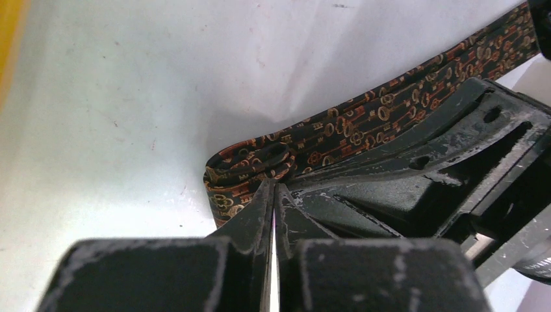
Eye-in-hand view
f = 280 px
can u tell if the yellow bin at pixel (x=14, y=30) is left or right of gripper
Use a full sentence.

For alignment with the yellow bin at pixel (x=14, y=30), the direction of travel is left.

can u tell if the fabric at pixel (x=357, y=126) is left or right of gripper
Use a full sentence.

For alignment with the fabric at pixel (x=357, y=126), the direction of travel is right.

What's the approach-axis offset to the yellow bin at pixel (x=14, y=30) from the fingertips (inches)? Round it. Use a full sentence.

In the gripper's forward direction, the gap from the tips to the yellow bin at pixel (x=14, y=30) measures 1 inch.

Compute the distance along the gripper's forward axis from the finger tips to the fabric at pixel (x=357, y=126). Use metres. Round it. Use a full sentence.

The axial distance from the jaws to the fabric at pixel (x=357, y=126) is 0.06 metres.

